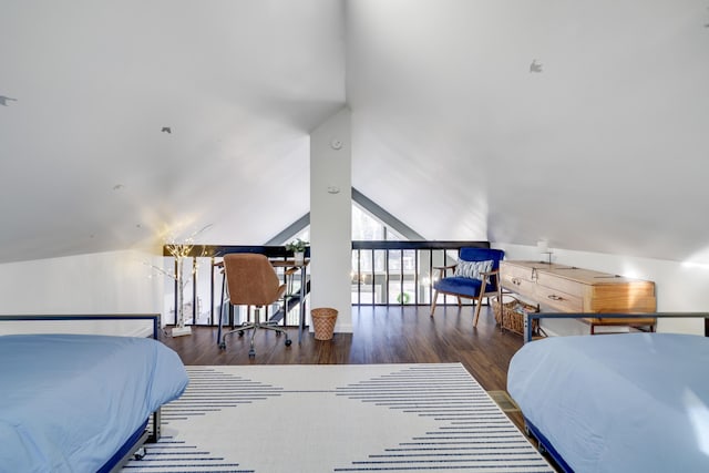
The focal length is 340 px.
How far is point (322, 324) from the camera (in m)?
3.51
